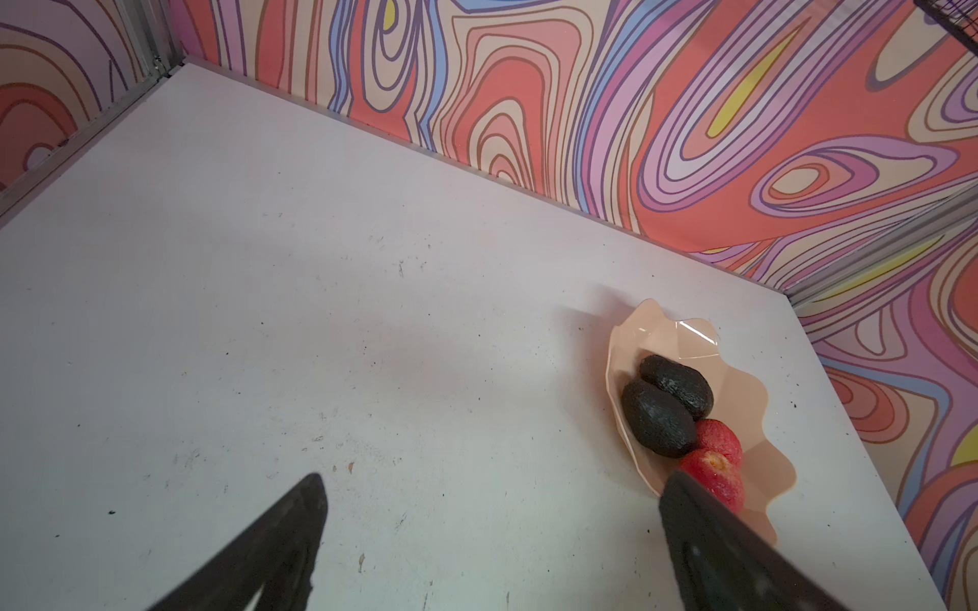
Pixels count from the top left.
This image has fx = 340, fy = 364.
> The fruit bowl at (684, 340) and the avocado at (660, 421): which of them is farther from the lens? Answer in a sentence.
Seen from the camera, of the fruit bowl at (684, 340) and the avocado at (660, 421) the further one is the fruit bowl.
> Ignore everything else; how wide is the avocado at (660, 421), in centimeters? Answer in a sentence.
A gripper closing on the avocado at (660, 421) needs an opening of about 5.8 centimeters.
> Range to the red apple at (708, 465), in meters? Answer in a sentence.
Seen from the camera, the red apple at (708, 465) lies at a depth of 0.334 meters.
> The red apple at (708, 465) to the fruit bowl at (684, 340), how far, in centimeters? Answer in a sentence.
A straight line from the red apple at (708, 465) to the fruit bowl at (684, 340) would be 16.8 centimeters long.
